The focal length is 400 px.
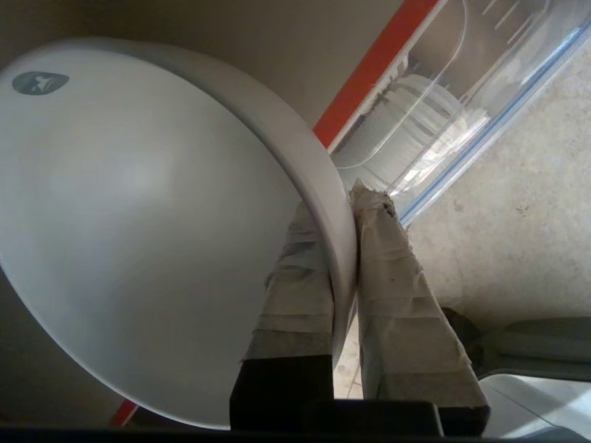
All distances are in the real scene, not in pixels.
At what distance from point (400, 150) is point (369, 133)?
3.1cm

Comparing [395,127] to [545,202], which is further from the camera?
[545,202]

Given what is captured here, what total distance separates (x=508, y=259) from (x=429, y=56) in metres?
0.424

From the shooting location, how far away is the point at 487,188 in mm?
583

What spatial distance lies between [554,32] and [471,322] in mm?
507

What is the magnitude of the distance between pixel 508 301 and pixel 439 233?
15.9 cm

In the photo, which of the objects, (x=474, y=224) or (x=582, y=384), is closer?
(x=582, y=384)

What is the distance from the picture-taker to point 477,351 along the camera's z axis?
479 mm

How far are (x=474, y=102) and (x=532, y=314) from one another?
0.469m

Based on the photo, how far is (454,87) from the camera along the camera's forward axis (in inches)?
12.21

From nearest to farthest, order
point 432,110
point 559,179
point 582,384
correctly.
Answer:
point 432,110
point 582,384
point 559,179

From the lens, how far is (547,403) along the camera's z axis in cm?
41.7

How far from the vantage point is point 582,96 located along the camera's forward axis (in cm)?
49.4

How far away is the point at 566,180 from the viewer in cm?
53.7

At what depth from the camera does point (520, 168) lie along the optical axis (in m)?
0.554

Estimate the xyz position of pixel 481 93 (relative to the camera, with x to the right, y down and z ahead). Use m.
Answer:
(0.145, -0.099, 0.300)

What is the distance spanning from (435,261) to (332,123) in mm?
564

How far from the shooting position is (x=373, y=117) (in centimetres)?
33.7

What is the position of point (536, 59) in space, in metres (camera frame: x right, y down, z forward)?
(0.173, -0.116, 0.275)

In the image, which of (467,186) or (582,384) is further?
(467,186)

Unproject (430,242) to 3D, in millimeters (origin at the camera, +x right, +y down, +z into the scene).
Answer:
(225, 35, 650)

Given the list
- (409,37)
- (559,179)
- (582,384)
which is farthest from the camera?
(559,179)

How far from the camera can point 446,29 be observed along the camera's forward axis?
0.986 feet
